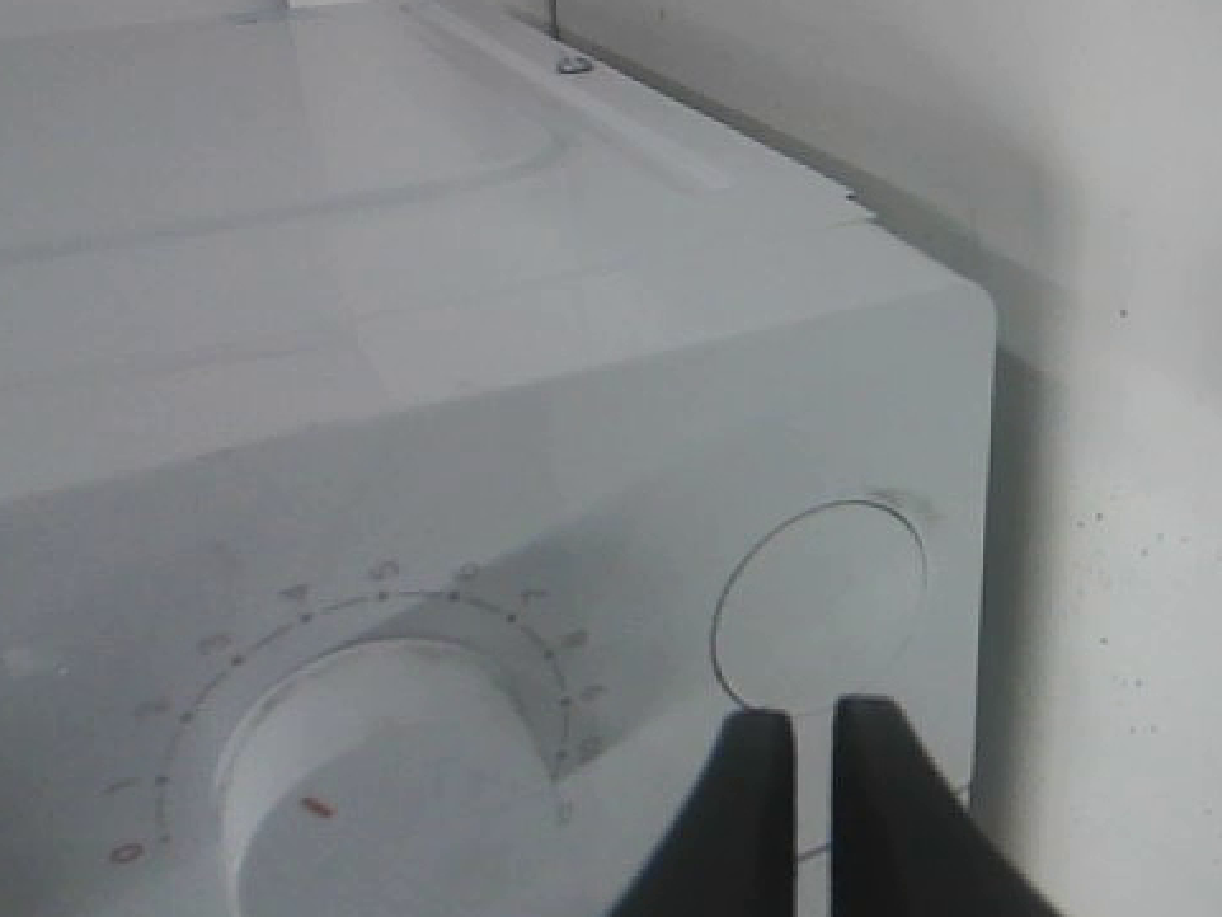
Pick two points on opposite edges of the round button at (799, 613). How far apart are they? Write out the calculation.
Real size ≈ 3.2 cm
Opposite edges: (718, 641), (923, 572)
Apparent size = √((923 − 718)² + (641 − 572)²) = 216 px
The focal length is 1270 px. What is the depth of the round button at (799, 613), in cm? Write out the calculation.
Depth = focal length × real size ÷ apparent size = 1270 × 3.2 ÷ 216 = 18.8 cm
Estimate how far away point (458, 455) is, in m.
0.144
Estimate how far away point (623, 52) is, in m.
0.335
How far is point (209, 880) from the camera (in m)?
0.152
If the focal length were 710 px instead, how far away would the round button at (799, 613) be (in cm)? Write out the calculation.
Depth = focal length × real size ÷ apparent size = 710 × 3.2 ÷ 216 = 10.5 cm
